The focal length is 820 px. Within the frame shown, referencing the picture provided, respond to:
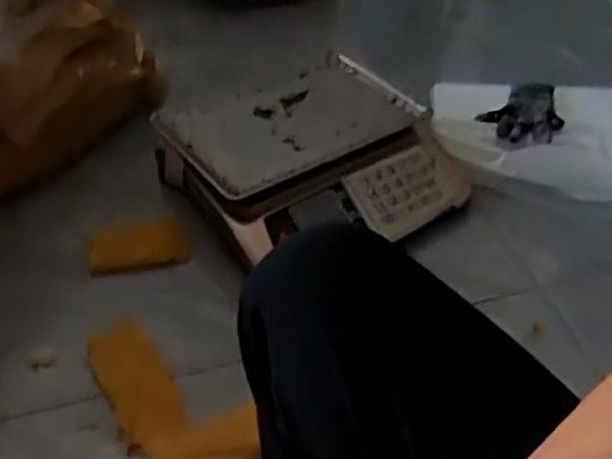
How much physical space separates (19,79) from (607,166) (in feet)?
2.710

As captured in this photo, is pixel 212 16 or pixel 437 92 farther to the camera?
pixel 212 16

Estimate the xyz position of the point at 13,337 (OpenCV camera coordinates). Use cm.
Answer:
(-35.1, 13.0, 98.0)

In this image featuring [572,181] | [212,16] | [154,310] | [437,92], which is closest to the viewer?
[154,310]

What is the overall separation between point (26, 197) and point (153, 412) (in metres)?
0.413

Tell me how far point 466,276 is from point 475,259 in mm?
33

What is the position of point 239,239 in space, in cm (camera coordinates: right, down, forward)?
(-8.6, 1.3, 105.4)

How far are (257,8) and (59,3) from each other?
0.525 meters

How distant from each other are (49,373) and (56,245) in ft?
0.739

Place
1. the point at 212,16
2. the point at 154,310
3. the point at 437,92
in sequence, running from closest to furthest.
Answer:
the point at 154,310, the point at 437,92, the point at 212,16

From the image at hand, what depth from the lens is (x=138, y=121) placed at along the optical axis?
119.2cm

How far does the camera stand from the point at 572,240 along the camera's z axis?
1.082 meters

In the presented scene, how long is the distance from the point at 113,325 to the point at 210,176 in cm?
22.5

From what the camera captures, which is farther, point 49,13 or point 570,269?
point 49,13

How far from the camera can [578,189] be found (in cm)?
113.6

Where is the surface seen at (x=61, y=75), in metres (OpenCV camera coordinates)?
(-0.344, -0.216, 1.147)

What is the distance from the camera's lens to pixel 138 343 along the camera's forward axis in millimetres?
990

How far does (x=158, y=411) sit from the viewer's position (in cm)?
90.1

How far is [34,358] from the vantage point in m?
0.955

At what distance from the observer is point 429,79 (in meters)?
2.280

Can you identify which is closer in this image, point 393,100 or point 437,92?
point 393,100

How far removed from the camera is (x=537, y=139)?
1.180 m

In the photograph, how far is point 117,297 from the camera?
103.9 centimetres
